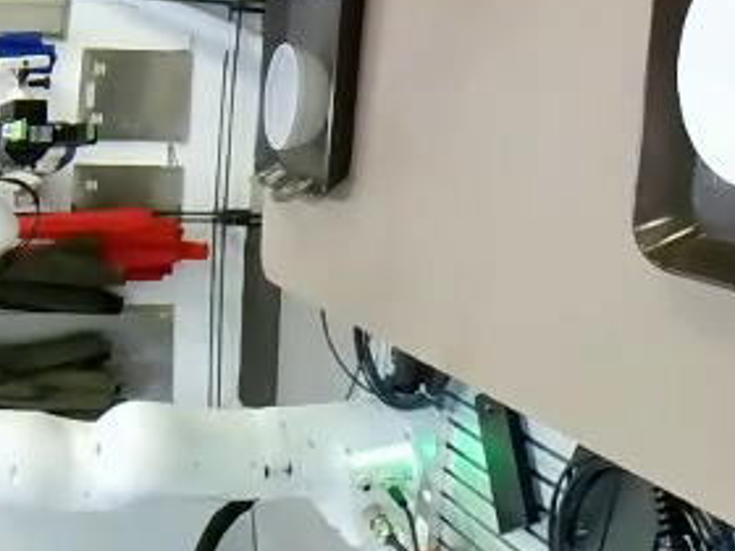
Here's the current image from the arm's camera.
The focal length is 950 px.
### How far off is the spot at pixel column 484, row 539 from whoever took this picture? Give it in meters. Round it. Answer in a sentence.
The spot at pixel column 484, row 539 sits 0.99 metres from the camera.

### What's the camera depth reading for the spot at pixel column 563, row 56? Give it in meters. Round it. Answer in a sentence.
From the lens, the spot at pixel column 563, row 56 is about 0.61 metres away.

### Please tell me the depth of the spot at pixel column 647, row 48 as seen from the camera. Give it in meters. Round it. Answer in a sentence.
The distance from the camera to the spot at pixel column 647, row 48 comes out to 0.53 metres.

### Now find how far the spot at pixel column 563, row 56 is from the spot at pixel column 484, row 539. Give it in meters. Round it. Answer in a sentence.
The distance of the spot at pixel column 484, row 539 from the spot at pixel column 563, row 56 is about 0.58 metres.

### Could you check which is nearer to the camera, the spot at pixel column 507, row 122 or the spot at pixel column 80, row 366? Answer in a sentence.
When the spot at pixel column 507, row 122 and the spot at pixel column 80, row 366 are compared by distance to the camera, the closer is the spot at pixel column 507, row 122.

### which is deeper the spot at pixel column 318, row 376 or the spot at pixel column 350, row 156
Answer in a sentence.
Of the spot at pixel column 318, row 376 and the spot at pixel column 350, row 156, the one sitting further away is the spot at pixel column 318, row 376.

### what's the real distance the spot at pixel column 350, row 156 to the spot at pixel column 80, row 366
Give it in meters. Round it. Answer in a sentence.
The Euclidean distance from the spot at pixel column 350, row 156 to the spot at pixel column 80, row 366 measures 3.54 metres.

